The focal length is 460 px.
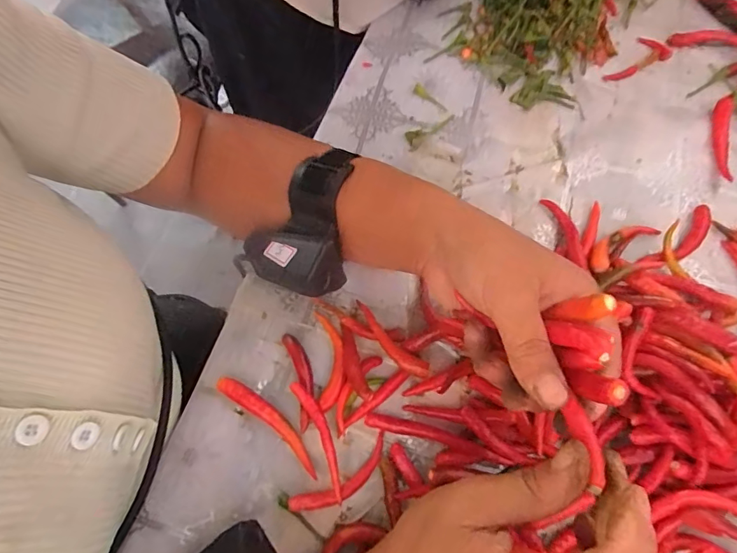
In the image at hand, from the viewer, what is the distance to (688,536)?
0.27 metres

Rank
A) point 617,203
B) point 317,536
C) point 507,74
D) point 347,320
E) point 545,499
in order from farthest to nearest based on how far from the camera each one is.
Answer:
point 507,74 > point 617,203 > point 347,320 > point 317,536 > point 545,499

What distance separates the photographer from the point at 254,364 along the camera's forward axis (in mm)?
324

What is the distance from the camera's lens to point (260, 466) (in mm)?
301

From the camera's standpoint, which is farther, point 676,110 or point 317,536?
point 676,110

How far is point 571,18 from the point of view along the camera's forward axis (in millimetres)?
427

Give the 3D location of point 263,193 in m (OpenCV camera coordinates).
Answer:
(-0.072, -0.057, 0.316)

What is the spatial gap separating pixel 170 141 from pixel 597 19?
40.3cm

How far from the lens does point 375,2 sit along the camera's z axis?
0.44 meters

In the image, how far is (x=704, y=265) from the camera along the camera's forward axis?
0.35 meters

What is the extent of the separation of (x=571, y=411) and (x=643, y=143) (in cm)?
28.0

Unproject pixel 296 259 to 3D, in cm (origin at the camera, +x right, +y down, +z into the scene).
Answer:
(-4.4, -1.0, 27.8)

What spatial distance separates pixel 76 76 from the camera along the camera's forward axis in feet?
0.81

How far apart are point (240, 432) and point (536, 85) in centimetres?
37.1

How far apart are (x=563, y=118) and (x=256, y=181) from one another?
0.27 m

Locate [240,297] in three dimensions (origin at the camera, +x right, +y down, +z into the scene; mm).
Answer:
(-95, 16, 344)

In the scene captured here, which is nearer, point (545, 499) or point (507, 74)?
point (545, 499)

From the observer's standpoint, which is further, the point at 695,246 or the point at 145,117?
the point at 695,246

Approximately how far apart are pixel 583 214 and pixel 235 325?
281 millimetres

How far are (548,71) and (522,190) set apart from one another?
0.395ft

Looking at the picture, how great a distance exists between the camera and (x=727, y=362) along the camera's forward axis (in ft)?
0.89

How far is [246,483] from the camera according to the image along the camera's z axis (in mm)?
297

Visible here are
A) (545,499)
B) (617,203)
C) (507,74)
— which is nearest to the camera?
(545,499)
